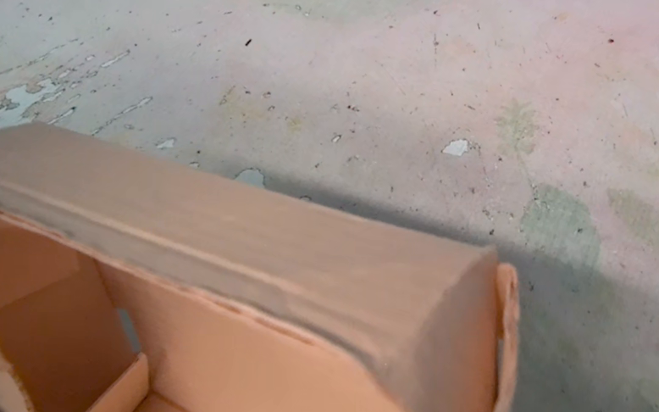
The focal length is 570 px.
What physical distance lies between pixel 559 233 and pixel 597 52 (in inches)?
4.42

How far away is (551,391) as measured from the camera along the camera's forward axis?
0.633 feet

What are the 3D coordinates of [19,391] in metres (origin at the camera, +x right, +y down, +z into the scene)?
(-0.074, 0.043, 0.170)

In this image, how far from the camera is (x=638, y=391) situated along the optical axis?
0.183 m

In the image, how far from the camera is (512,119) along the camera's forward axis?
268 mm

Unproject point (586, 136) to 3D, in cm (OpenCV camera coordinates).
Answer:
(12.1, -3.0, 25.0)

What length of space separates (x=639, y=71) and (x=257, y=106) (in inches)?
7.88

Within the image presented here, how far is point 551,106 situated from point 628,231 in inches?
3.00

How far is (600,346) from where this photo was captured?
19.6 cm

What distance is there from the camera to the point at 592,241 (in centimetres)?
22.0

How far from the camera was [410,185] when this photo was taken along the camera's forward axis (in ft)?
0.860

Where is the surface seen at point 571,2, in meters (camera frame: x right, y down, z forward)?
(0.140, -0.110, 0.305)

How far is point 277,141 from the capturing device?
0.982 feet

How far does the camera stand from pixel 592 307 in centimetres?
20.5

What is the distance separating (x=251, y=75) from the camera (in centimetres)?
33.4
